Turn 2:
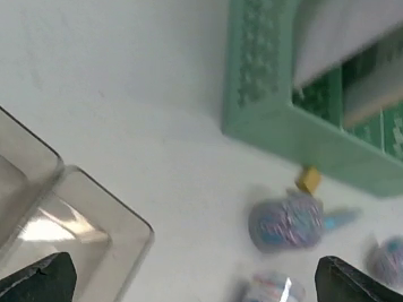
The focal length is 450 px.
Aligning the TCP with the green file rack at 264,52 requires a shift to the right.
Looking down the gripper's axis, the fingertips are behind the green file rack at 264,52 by 0.316 meters.
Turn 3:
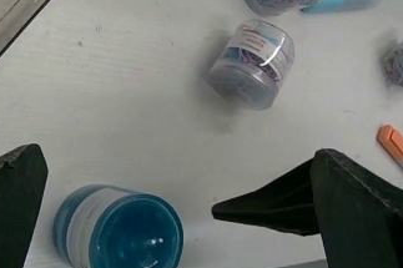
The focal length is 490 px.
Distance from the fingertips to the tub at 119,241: 0.169 meters.
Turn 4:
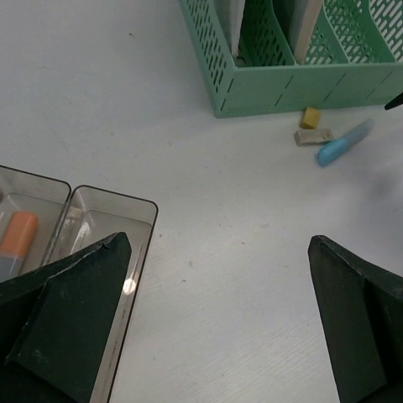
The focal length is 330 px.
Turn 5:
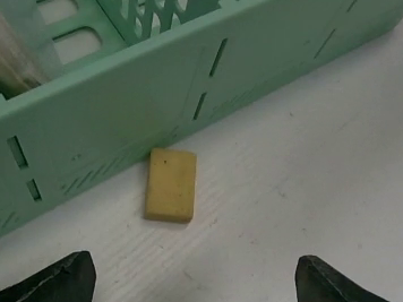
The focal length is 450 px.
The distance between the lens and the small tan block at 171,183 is 0.204 meters.
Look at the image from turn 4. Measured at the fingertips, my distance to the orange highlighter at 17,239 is 0.247 meters.
